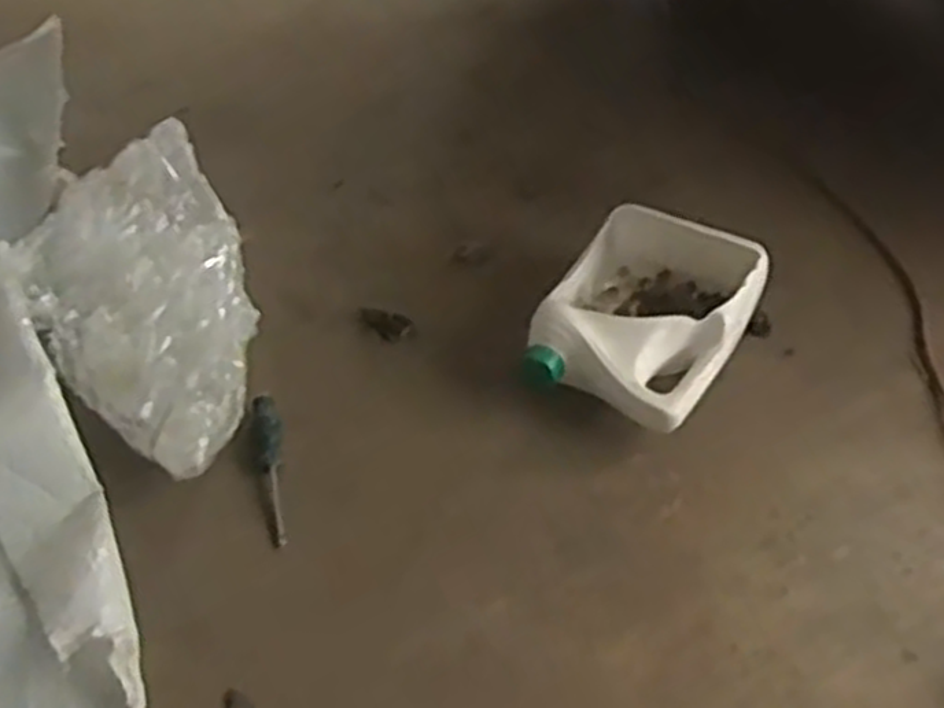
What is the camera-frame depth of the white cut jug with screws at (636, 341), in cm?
119.1
